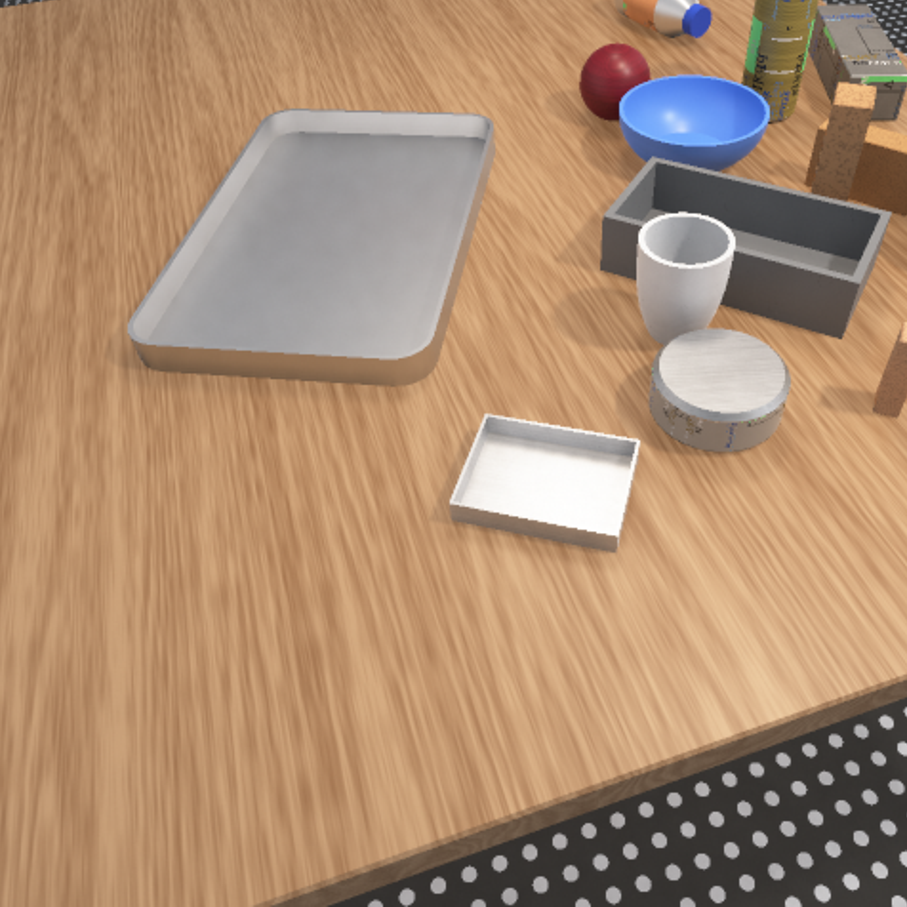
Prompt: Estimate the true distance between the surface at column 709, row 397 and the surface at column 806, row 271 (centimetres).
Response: 13.3

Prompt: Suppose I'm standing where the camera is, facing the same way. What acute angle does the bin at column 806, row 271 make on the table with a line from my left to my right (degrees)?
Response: 31

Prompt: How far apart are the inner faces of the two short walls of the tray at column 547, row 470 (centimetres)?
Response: 9.4

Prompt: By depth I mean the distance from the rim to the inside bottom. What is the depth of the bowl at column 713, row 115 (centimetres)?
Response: 4.1

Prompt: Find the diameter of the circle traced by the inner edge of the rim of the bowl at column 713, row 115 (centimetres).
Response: 12.1

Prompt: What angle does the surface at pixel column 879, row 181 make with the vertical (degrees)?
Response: 0

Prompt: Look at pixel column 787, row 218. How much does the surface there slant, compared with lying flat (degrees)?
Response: 90

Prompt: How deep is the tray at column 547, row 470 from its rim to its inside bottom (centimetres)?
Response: 1.4

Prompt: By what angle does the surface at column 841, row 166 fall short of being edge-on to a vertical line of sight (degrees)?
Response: 0

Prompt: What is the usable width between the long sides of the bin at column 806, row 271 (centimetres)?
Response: 8.1

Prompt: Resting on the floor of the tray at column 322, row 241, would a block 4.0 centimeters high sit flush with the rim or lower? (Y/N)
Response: N.

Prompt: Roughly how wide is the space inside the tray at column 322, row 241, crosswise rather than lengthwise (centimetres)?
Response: 21.1

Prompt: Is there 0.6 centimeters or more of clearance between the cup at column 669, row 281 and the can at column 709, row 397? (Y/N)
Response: Y.

